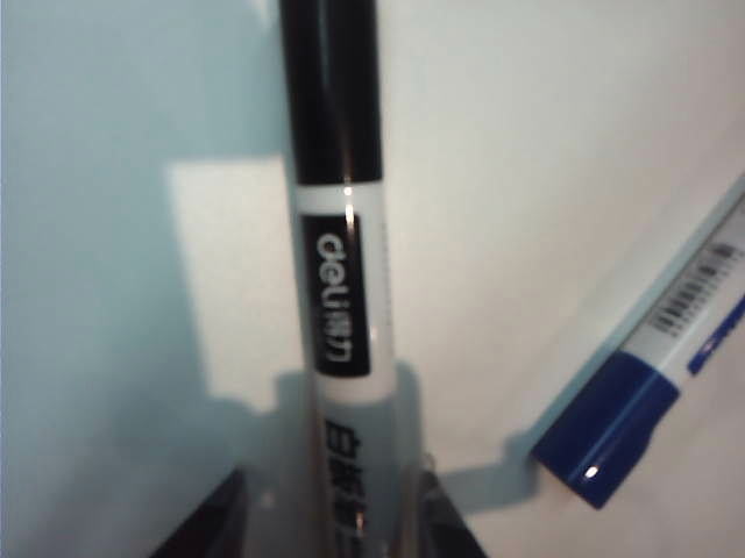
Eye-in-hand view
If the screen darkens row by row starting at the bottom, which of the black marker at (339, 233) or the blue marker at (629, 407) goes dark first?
The blue marker.
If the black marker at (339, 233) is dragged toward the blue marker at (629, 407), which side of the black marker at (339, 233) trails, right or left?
Left.
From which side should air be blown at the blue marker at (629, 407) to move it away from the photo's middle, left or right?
Left.
